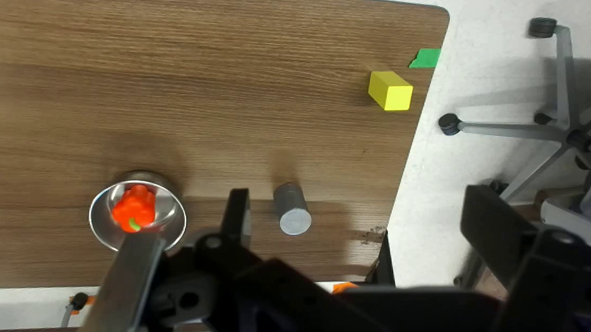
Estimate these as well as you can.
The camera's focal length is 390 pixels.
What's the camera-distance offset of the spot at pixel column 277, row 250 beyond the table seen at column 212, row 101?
146 mm

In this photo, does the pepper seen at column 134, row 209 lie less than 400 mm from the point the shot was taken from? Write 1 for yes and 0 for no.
0

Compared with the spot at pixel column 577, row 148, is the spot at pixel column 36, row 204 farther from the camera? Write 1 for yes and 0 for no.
0

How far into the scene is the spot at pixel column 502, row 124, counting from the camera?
1330 mm

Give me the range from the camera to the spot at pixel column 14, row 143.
476 mm

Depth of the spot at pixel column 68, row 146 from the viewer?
489 mm

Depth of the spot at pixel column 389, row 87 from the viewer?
460 mm

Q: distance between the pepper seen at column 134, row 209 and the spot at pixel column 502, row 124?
1246 mm

